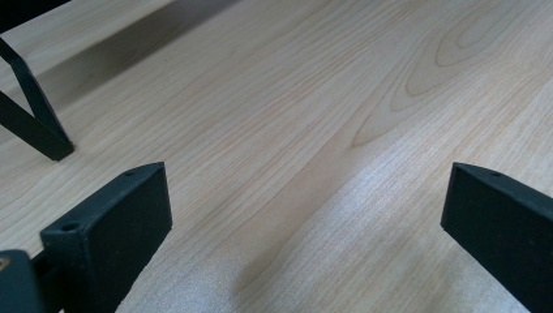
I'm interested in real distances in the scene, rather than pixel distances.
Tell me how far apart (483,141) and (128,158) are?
7.08 inches

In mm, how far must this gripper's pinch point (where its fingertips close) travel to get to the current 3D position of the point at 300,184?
17

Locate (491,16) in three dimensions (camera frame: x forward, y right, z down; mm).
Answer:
(177, 135, -89)

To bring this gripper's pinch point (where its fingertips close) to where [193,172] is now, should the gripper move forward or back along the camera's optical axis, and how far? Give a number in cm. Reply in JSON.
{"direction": "forward", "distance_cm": 3.3}

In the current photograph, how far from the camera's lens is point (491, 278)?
9.4 centimetres

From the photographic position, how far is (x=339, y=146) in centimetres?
13.8

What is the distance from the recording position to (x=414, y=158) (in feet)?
0.41

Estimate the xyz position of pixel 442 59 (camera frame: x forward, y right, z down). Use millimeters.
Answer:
(162, 96, -56)

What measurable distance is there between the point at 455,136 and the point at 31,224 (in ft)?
0.69

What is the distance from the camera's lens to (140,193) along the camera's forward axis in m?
0.07

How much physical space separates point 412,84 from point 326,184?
0.259 ft

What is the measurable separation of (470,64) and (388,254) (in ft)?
0.40

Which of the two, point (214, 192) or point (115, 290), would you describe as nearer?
point (115, 290)

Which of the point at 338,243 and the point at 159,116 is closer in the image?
the point at 338,243

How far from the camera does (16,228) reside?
0.468 ft

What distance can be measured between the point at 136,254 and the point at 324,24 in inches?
7.83

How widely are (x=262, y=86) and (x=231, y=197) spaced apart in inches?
3.11

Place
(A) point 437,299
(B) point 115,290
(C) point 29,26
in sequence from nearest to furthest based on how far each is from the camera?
(B) point 115,290 → (A) point 437,299 → (C) point 29,26

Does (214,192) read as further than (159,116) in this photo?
No

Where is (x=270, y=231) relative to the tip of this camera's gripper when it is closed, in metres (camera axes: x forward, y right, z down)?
(0.005, -0.012, 0.024)

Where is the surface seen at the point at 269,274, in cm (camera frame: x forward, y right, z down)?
(10.8, -0.3, 4.5)

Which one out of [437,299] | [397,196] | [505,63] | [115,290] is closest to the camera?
[115,290]

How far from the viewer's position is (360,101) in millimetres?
154

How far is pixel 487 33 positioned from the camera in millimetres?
168

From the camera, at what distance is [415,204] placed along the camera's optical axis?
0.373 feet

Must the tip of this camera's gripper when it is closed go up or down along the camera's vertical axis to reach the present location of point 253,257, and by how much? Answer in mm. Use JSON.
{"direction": "down", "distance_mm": 33}

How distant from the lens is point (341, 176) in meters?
0.13
